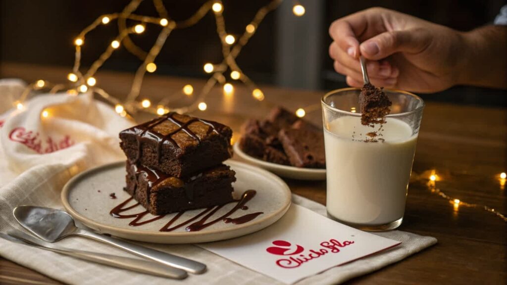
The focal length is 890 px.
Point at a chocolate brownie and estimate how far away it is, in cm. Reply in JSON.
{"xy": [177, 144], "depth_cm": 73.6}
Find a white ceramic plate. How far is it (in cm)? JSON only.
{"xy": [112, 180], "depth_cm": 79.6}
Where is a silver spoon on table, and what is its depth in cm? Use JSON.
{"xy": [67, 227], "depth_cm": 69.6}
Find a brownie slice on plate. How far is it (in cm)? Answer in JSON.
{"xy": [178, 188], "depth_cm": 73.3}
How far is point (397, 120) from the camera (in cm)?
68.7
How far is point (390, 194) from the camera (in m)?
0.71
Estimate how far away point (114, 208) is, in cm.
73.8
